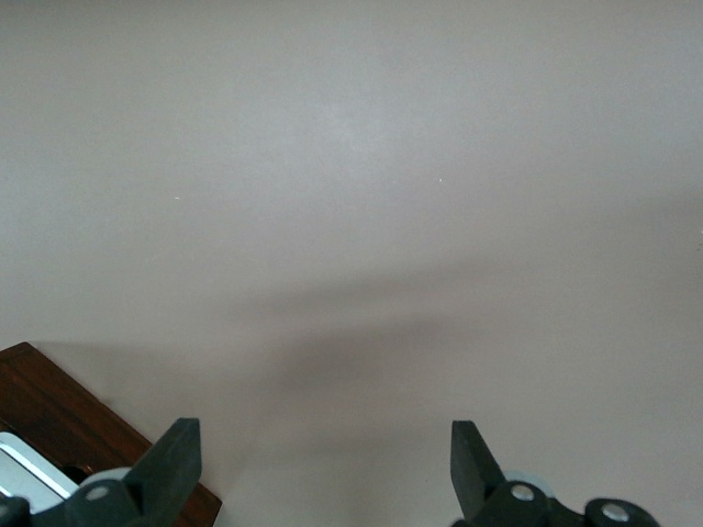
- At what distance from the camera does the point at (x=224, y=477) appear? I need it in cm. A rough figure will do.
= 62
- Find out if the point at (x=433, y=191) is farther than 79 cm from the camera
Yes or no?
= No
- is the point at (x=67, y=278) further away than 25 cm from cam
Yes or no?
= Yes
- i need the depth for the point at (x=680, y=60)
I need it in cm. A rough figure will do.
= 51
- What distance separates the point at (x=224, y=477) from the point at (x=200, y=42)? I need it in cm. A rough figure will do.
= 59
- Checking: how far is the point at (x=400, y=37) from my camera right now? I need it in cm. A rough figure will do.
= 51
